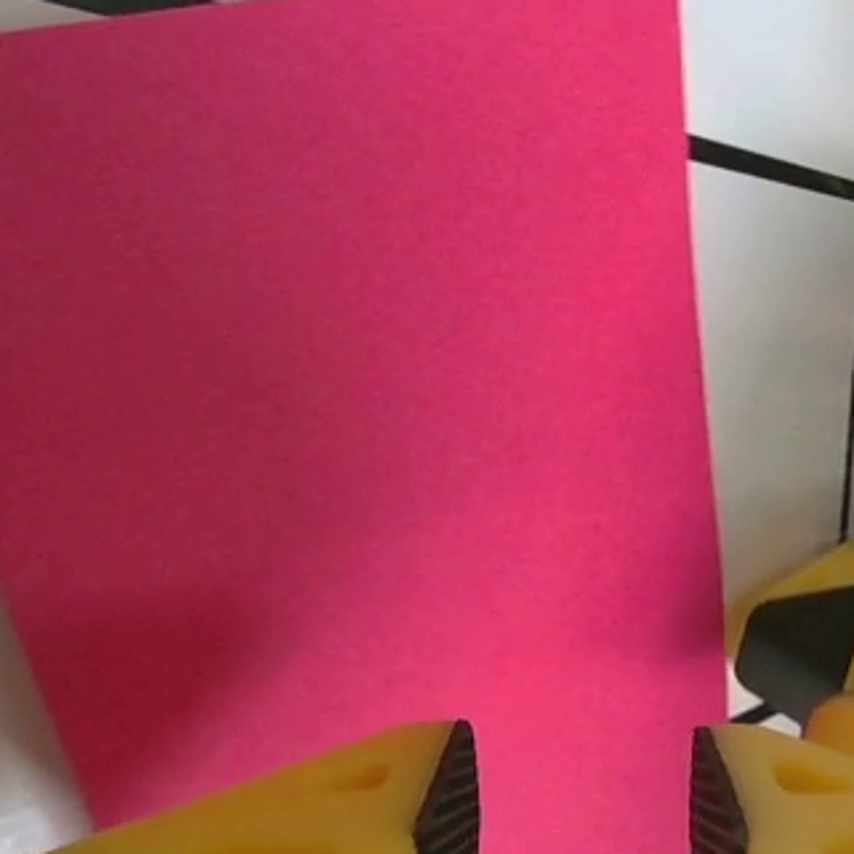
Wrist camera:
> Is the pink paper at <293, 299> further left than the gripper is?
Yes.
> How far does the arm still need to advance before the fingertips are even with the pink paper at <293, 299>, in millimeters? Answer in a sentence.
Along where the gripper points, the separation between its tips and the pink paper at <293, 299> is 31 millimeters.
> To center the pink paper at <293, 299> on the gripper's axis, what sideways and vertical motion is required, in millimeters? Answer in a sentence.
Aligning the claw with the pink paper at <293, 299> in the tool frame takes 30 millimeters to the left and 33 millimeters up.
